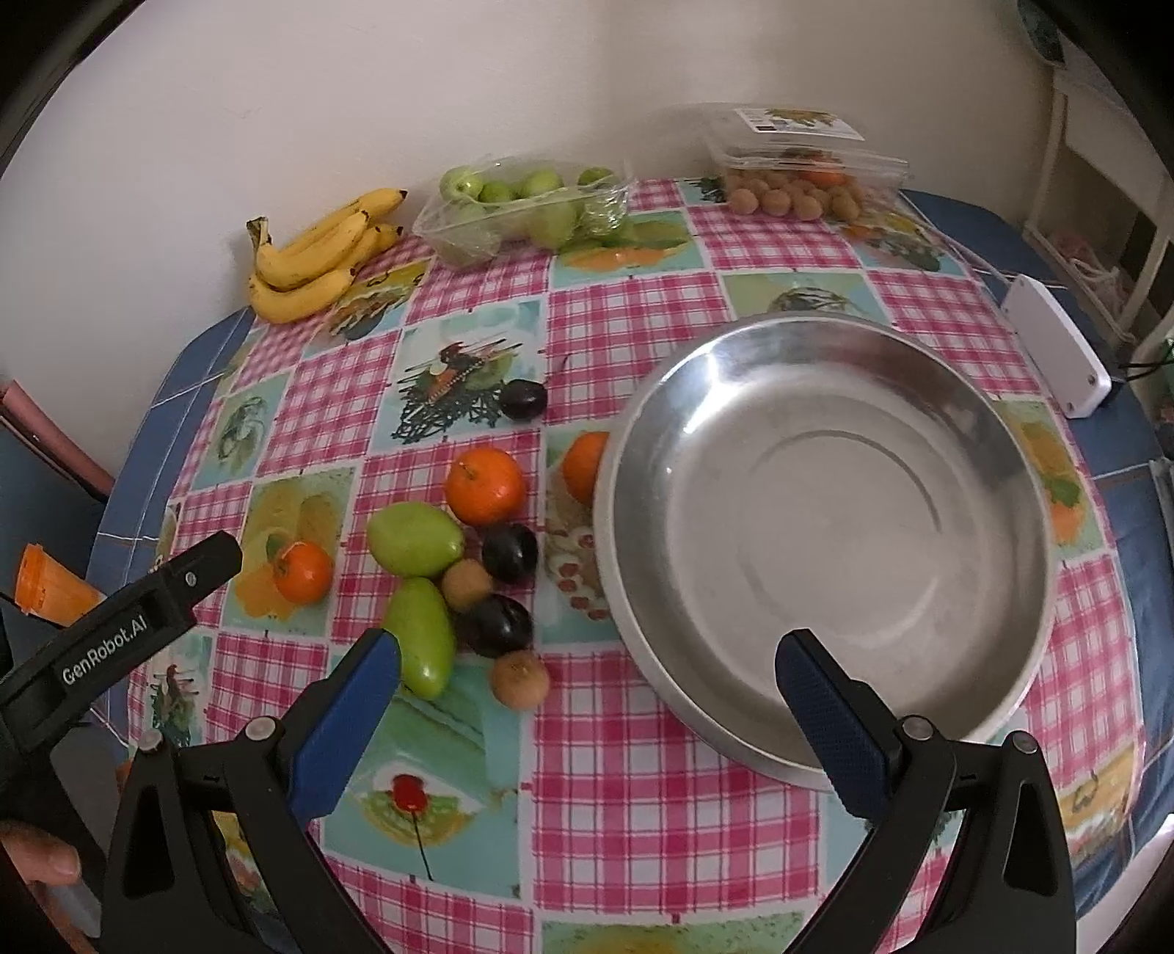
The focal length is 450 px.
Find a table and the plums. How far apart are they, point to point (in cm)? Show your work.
Table: pixel (660, 823), depth ≈ 15.2 cm
Plums: pixel (500, 623), depth ≈ 18.4 cm
Difference across the image ≈ 10.7 cm
Depth difference = 18.4 - 15.2 = 3.2 cm
Total distance = √(difference across the image² + depth difference²) = √(10.7² + 3.2²) = 11.2 cm
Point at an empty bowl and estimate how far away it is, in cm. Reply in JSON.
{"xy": [844, 539], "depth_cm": 19.3}
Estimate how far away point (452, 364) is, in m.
0.30
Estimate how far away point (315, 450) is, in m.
0.29
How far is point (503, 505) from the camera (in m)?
0.21
